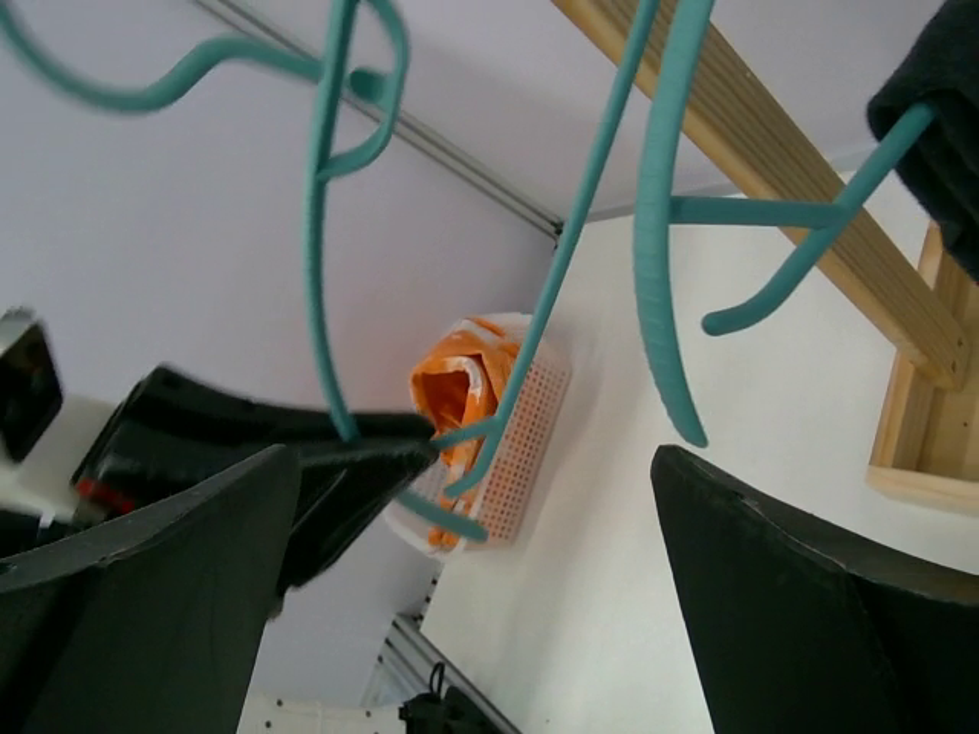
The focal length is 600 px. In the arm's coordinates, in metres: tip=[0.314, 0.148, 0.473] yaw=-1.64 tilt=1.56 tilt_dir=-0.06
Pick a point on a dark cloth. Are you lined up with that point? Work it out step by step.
Dark cloth: at (936, 75)
Going straight down, the gripper lands: right of the picture
Error right in the picture ≈ 0.120 m, after correcting for the viewing angle (in raw pixels, the point is left of the landing spot)
Error up in the picture ≈ 0.069 m
Picture right, in the arm's axes = (cos(yaw), sin(yaw)) = (cos(-1.64), sin(-1.64)) = (-0.069, -0.998)
Picture up, in the arm's axes = (-sin(yaw), cos(yaw)) = (0.998, -0.069)
Move = error right × picture right + error up × picture up = 0.120 × (-0.069, -0.998) + 0.069 × (0.998, -0.069) = (0.061, -0.125) m
Goal = tip + move = (0.314, 0.148) + (0.061, -0.125) = (0.375, 0.023) m
Distance to move = √(0.061² + (-0.125)²) = 0.139 m
Lined up (within 0.02 m)? 0.139 ≥ 0.02, so no
